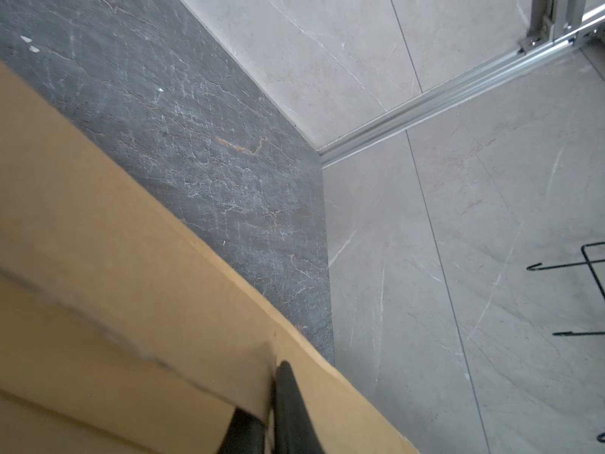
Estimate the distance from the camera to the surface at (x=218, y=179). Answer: The surface at (x=218, y=179) sits about 0.310 metres away.
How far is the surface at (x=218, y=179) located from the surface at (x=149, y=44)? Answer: Approximately 0.160 metres.
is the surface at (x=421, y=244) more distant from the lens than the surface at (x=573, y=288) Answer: Yes.
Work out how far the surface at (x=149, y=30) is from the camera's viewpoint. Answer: The depth is 0.276 metres.
